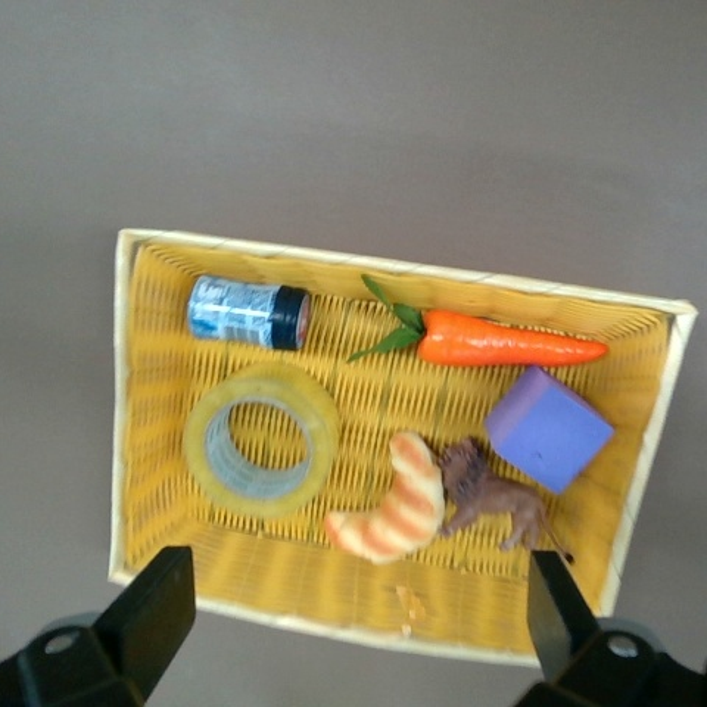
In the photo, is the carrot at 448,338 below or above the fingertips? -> The carrot at 448,338 appears above the fingertips in the photo.
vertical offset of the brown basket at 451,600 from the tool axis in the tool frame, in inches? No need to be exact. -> Offset is 7 inches down.
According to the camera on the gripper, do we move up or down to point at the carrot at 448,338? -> Go up.
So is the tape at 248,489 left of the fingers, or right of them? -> Going by the photo, left.
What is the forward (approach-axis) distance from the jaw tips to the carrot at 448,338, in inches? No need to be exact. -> Close to 10 inches.
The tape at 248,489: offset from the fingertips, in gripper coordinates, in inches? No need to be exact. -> Move the gripper 4 inches left, 3 inches down and 11 inches forward.
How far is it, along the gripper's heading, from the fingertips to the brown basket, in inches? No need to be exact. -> 11 inches along the approach axis.
